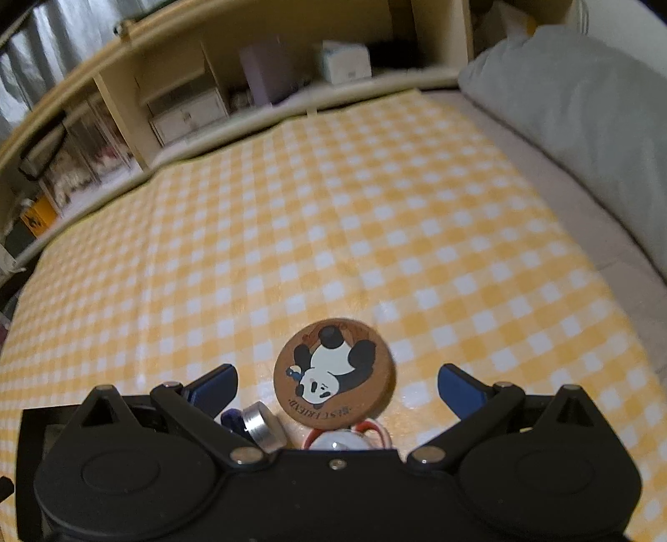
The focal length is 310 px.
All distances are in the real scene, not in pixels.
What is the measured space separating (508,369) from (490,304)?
2.45 inches

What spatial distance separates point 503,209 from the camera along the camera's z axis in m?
0.313

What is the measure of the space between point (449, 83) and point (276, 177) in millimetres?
417

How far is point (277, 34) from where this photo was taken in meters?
0.542

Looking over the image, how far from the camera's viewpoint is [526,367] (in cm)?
21.5

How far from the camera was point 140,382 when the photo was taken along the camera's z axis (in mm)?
282

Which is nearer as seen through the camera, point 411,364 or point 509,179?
point 411,364

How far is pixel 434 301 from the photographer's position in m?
0.269

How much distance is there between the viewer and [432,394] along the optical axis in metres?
0.222

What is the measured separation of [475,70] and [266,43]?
0.413 meters

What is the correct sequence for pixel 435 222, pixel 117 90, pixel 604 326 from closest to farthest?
pixel 604 326, pixel 435 222, pixel 117 90

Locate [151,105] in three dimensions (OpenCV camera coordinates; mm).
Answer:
(-417, -407, 505)

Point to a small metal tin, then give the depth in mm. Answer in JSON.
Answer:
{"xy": [261, 425], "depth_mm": 197}

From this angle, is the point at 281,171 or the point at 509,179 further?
the point at 281,171

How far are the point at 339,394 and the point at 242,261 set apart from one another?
0.199m

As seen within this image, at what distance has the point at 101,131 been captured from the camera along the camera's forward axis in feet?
1.570

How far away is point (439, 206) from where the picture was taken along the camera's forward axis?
332 mm

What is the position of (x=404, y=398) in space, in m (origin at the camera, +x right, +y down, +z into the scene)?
(0.050, 0.085, 0.226)
